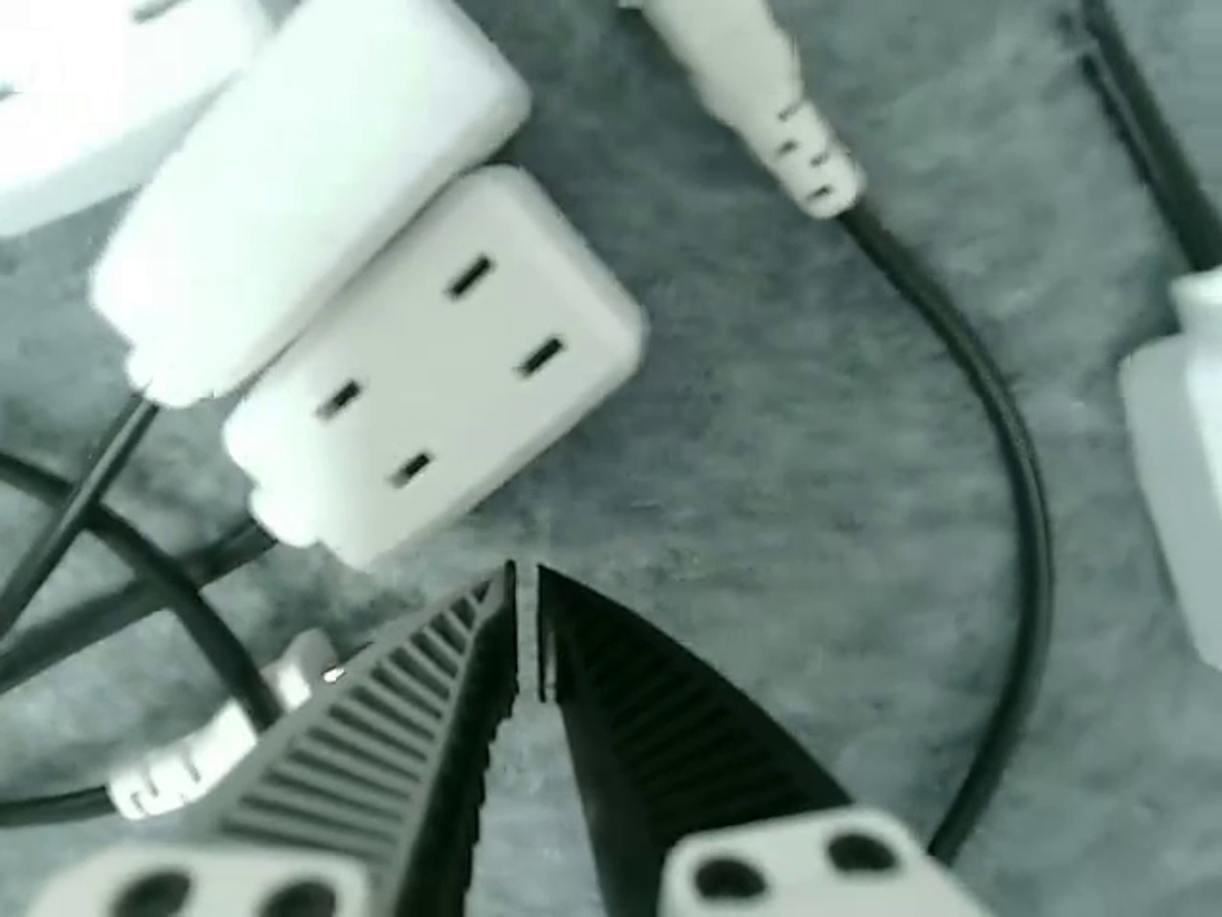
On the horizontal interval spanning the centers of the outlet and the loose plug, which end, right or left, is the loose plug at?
Right.
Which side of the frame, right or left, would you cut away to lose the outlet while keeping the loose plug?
Left.
